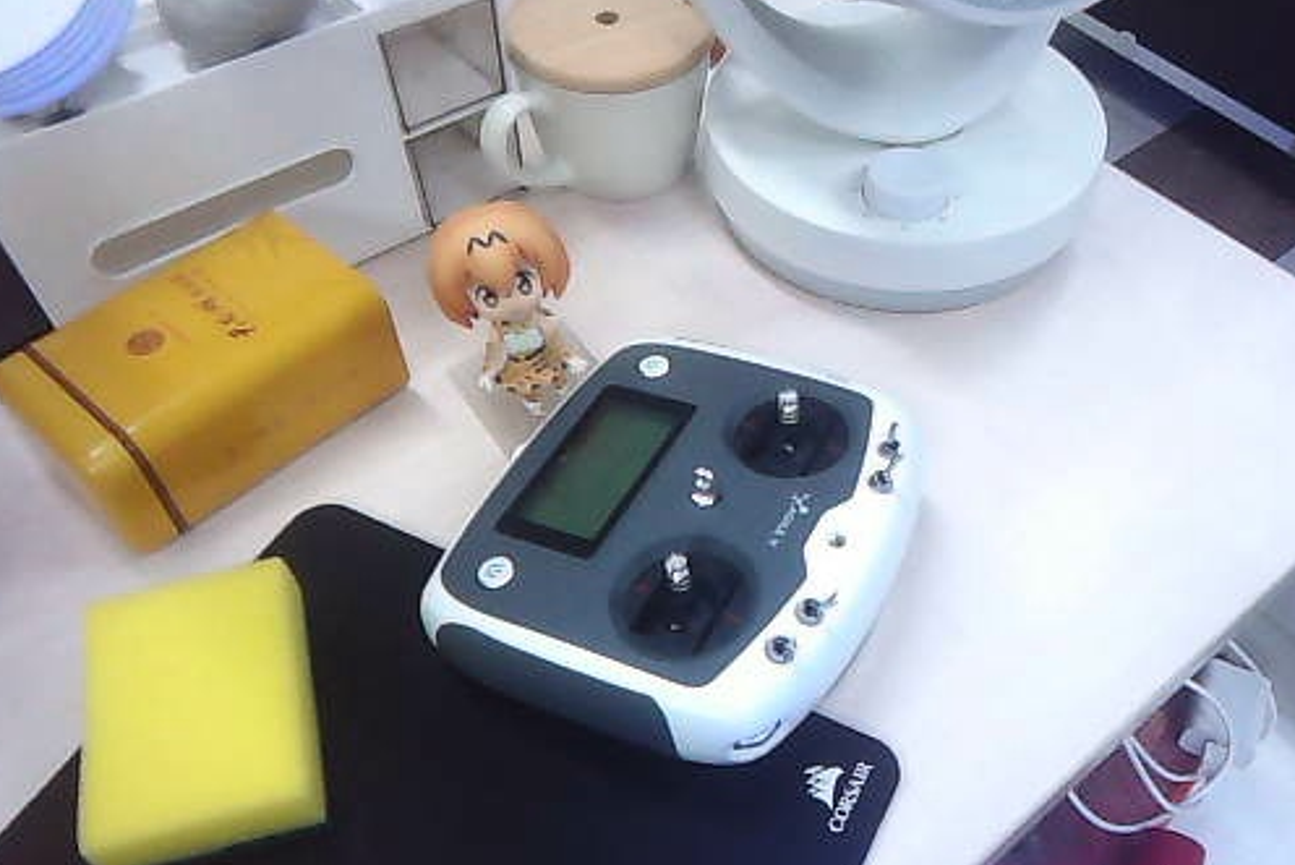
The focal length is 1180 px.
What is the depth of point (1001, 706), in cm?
45.8
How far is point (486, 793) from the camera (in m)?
0.426
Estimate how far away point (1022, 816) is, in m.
0.432
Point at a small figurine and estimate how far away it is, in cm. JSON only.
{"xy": [513, 299], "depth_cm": 48.3}
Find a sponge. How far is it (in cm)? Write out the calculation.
Location: (194, 714)
Endpoints: (173, 584), (207, 854)
Apparent span = sqrt((207 - 173)^2 + (854 - 584)^2) = 272 px
Real span ≈ 10.1 cm
Distance from the camera = focal length * real span / apparent span = 1180 * 10.1 / 272 = 43.8 cm
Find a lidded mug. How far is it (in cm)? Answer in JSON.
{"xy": [593, 69], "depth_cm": 57.1}
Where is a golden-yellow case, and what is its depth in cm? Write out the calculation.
Location: (199, 369)
Endpoints: (70, 461), (370, 281)
Apparent span = sqrt((370 - 70)^2 + (461 - 281)^2) = 350 px
Real span ≈ 13.2 cm
Distance from the camera = focal length * real span / apparent span = 1180 * 13.2 / 350 = 44.5 cm
